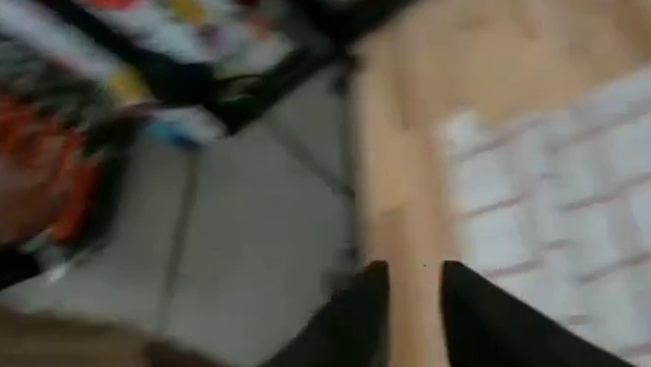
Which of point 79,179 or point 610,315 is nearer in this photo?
point 610,315

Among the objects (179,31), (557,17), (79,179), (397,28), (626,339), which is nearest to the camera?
(626,339)

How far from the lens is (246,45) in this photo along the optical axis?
2.77m

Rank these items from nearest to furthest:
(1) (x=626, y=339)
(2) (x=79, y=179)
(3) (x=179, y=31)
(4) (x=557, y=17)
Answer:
(1) (x=626, y=339) < (4) (x=557, y=17) < (3) (x=179, y=31) < (2) (x=79, y=179)

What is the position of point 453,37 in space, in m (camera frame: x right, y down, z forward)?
(0.150, -0.169, 0.552)

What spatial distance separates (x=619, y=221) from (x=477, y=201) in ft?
0.41

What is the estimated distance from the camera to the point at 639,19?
1.249 ft

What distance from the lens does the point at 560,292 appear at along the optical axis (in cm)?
32.7

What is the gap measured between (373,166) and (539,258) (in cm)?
23.7

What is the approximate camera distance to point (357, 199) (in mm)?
540

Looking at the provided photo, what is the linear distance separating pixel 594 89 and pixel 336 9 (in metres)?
0.43

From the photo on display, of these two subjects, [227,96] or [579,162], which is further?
[227,96]

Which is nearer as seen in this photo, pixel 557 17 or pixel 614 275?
pixel 614 275

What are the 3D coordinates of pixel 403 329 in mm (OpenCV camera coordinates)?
(69, 129, 413)

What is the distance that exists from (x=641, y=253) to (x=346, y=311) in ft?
1.00

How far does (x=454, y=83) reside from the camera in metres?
0.51

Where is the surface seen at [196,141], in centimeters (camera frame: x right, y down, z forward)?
(-83.1, -27.1, 324.4)

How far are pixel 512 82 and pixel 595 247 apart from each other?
0.641 ft

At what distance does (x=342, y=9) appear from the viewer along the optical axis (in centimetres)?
72.6

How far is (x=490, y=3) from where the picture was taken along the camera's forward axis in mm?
531

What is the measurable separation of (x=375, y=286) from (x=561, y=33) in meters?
0.44

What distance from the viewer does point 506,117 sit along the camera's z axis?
0.44 m

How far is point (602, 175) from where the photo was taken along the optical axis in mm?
344
